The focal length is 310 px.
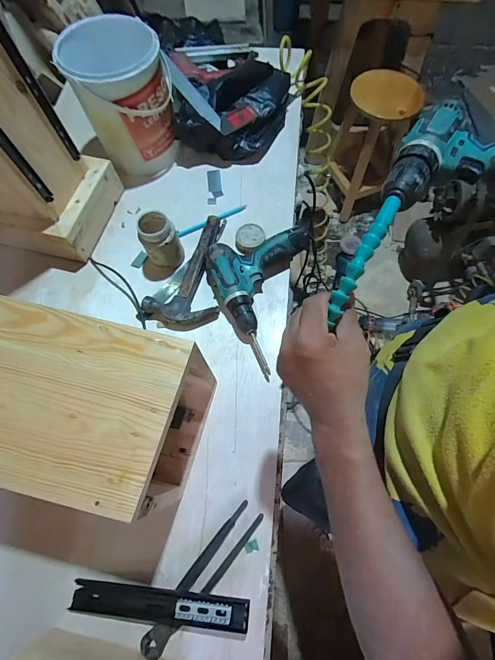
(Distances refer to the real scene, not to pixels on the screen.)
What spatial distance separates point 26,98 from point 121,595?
0.732m

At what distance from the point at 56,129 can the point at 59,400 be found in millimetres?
483

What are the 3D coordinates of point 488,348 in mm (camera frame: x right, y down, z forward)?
(186, 15, 225)

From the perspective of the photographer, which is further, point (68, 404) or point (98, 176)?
point (98, 176)

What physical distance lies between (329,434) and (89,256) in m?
0.592

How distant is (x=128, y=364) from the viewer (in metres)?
0.353

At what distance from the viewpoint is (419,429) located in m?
0.255

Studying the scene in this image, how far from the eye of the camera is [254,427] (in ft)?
1.682

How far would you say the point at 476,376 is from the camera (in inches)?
8.63

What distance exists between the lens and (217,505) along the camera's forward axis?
0.458m

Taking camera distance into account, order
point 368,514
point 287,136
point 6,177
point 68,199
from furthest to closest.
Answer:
point 287,136 → point 68,199 → point 6,177 → point 368,514

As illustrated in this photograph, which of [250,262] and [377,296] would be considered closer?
[250,262]

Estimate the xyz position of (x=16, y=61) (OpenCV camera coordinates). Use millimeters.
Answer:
(-319, -370, 496)

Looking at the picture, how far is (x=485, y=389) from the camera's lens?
0.693 ft

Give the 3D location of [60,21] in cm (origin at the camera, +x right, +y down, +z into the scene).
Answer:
(-54.0, -89.7, 104.4)

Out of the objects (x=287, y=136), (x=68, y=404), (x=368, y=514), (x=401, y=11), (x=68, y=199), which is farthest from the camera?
(x=401, y=11)

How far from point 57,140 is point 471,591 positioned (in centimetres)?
82.6

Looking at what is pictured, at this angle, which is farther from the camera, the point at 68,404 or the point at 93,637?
the point at 93,637

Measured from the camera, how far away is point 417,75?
1.334m

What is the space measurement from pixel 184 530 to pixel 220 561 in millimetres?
69

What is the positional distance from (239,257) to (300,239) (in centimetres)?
12.0

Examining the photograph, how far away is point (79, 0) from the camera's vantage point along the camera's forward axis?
3.751 feet

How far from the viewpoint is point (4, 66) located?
484mm
